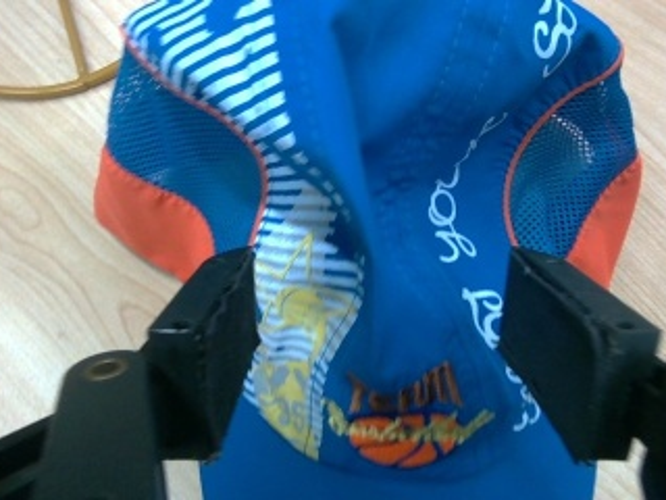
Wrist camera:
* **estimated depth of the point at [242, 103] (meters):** 0.112
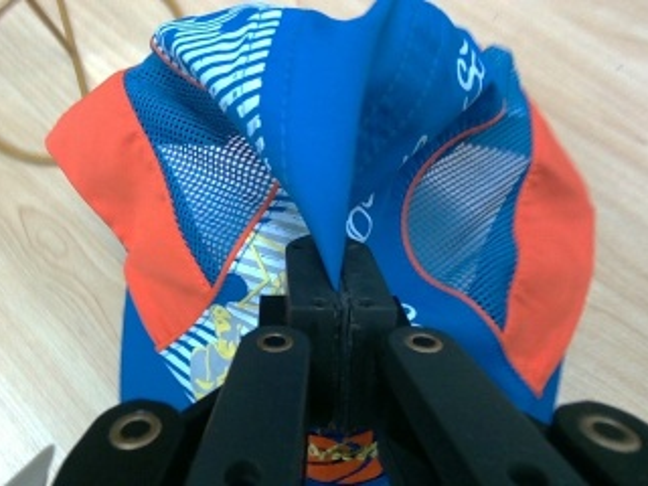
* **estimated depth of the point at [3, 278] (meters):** 0.245
